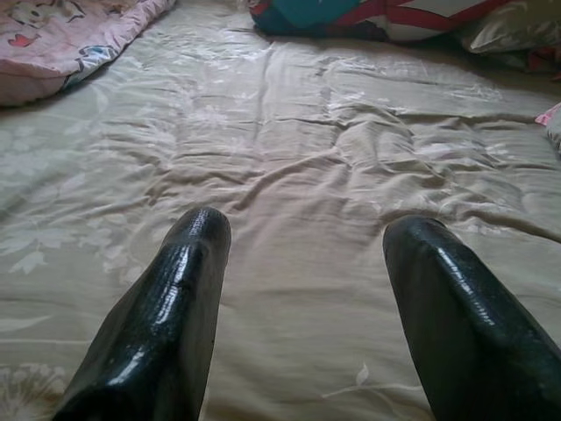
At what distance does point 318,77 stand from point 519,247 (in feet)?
1.834

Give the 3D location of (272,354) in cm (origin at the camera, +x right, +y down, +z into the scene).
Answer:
(-0.7, 13.1, 32.1)

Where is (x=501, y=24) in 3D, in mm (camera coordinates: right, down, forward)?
(544, -457, 849)

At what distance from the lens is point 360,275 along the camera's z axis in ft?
1.301

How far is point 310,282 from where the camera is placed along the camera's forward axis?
0.384 m

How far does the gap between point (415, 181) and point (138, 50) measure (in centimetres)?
71.5

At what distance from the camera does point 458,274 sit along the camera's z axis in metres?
0.068

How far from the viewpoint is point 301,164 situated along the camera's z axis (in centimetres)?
55.3

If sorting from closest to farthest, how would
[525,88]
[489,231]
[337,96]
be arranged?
[489,231]
[337,96]
[525,88]

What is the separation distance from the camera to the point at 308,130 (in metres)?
0.640

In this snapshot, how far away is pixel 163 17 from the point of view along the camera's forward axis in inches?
41.25

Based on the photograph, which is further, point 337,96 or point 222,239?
point 337,96

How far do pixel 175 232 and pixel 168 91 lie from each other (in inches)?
27.37

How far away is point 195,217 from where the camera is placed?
93mm

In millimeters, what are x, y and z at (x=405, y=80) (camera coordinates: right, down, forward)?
(305, -317, 848)

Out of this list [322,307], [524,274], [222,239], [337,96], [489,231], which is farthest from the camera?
[337,96]

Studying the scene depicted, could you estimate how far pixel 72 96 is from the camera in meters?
0.640

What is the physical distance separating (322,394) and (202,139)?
0.426m

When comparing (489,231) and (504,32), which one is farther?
(504,32)

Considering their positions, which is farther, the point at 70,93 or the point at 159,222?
the point at 70,93

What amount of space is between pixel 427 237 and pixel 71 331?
34.4cm

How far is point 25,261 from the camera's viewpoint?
1.219 feet

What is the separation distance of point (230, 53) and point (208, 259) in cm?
91.2
